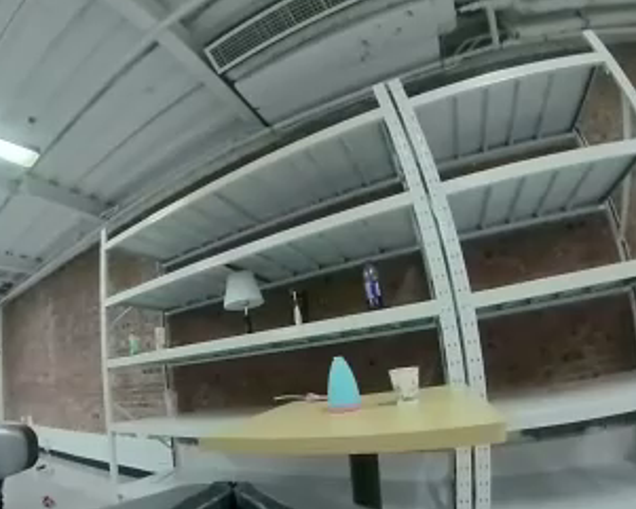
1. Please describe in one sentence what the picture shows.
The picture shows a room with a brick wall and tall metal shelving that holds a few items, in front of which a light wooden table supports a teal cone-shaped object and a cup.
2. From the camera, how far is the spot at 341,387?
About 2.5 feet from the camera.
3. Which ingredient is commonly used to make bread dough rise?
Yeast.
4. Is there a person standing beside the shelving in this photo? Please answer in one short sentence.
No, there is no person beside the shelving.
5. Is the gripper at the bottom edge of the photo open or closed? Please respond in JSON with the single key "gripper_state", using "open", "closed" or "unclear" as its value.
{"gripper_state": "unclear"}
